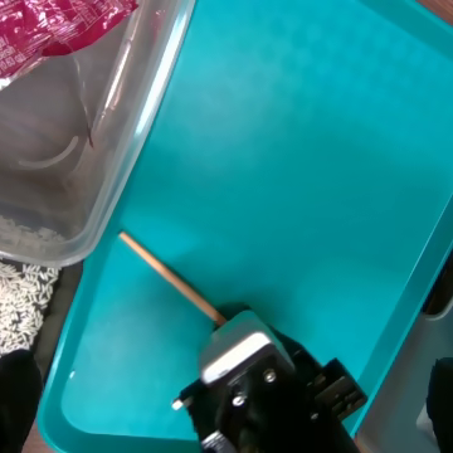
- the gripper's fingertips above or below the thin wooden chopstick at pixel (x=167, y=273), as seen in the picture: Below.
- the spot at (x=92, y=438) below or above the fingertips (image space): Below.
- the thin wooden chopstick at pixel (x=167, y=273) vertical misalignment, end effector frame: Down: 0.094 m.
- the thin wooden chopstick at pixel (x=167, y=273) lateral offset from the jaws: Left: 0.050 m.
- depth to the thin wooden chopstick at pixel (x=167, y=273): 0.307 m.
